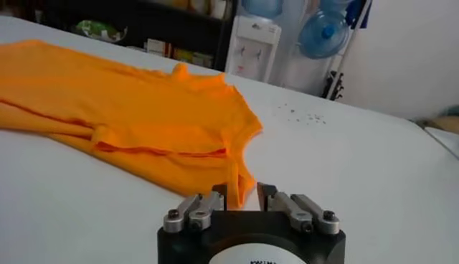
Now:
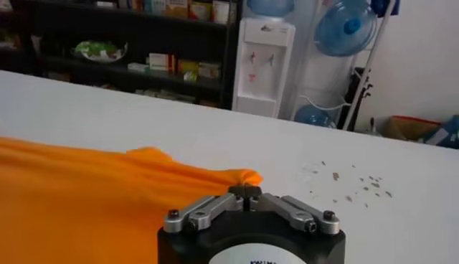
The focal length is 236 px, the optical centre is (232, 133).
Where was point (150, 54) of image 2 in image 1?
[149, 40]
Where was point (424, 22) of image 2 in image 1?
[388, 39]
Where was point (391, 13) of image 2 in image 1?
[361, 26]
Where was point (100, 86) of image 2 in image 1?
hidden
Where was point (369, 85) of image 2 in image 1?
[341, 87]
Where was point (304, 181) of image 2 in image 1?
[270, 110]
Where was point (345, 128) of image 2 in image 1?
hidden
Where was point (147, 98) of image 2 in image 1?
[160, 57]
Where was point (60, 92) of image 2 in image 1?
[92, 44]
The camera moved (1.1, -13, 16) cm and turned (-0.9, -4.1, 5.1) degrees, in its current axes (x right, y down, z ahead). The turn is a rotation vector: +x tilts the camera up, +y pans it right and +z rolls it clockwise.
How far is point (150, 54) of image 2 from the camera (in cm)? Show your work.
Same point in image 1: (149, 40)
Lens distortion: small
Corrected for the turn = (149, 40) rotated by (0.9, 4.1, -5.1) degrees = (159, 45)
Shift in x = 159 − 150 = 9 px, too small to triangulate
Depth ≈ 167.2 cm
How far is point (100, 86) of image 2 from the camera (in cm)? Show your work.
Same point in image 1: hidden, so can't triangulate
Depth ≈ 195.6 cm
